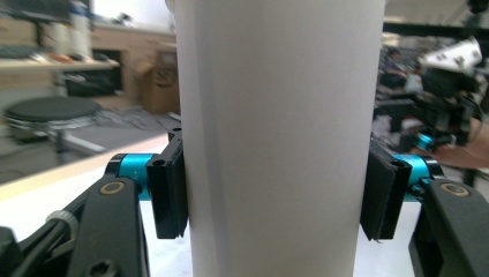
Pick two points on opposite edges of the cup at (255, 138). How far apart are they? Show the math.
Physical size ≈ 5.8 cm
Edges: (182, 138), (369, 138)
Size in the image = 369 - 182 = 187 px
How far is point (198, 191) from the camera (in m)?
0.077
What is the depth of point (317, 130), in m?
0.065
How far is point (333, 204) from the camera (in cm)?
7.2
